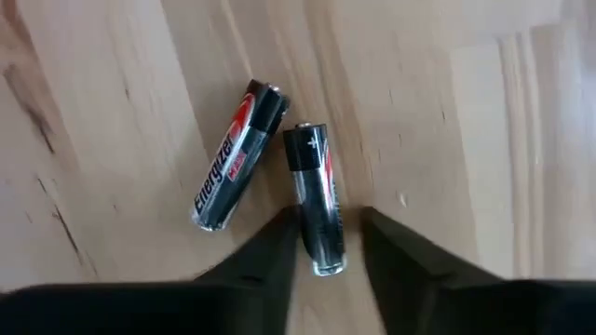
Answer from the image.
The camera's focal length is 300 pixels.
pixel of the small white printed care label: No small white printed care label in view.
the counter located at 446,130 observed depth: 9.9 cm.
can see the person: N.
